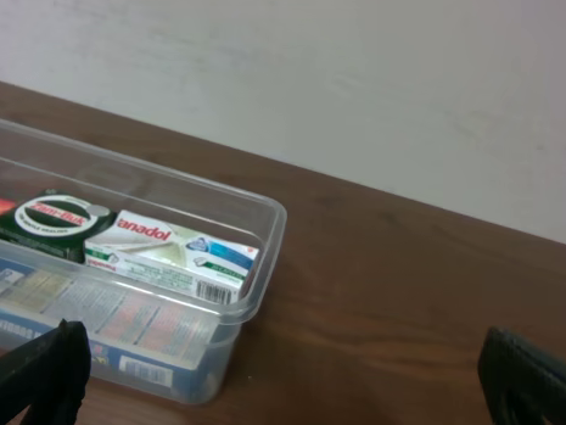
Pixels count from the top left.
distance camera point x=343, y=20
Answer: 520 millimeters
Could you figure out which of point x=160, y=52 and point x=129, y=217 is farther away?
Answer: point x=160, y=52
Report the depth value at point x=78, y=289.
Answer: 229 millimeters
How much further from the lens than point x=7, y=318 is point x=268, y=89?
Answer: 331 millimeters
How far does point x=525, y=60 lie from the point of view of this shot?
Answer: 507 millimeters
